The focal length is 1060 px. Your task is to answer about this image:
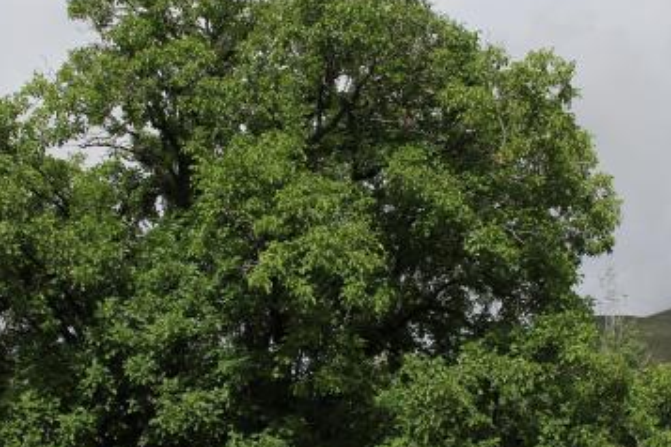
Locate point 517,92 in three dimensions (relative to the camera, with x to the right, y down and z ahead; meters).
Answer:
(3.79, -2.71, 22.44)

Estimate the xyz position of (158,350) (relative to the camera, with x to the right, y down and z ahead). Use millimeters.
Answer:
(-3501, 2511, 20894)

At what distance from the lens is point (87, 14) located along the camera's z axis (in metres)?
25.7

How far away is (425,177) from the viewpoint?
2086 cm

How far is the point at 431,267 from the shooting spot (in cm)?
2370

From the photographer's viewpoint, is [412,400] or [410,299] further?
[410,299]

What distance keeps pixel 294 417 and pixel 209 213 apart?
453 centimetres

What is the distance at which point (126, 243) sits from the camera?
76.7 feet

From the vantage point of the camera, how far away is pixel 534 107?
22.6 meters

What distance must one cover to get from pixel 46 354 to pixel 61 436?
7.62ft

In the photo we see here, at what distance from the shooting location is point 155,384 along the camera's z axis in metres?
21.5

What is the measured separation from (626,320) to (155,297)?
106 feet

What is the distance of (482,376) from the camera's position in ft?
65.5

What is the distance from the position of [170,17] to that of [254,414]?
9841 mm

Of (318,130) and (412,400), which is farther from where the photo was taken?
(318,130)

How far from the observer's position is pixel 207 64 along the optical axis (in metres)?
24.1

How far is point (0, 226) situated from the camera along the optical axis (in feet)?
67.2

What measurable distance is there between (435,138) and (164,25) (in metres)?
7.00

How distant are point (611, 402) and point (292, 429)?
6391 millimetres

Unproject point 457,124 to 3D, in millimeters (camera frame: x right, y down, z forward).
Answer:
(2634, -2123, 23190)

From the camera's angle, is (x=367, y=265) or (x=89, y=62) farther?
(x=89, y=62)
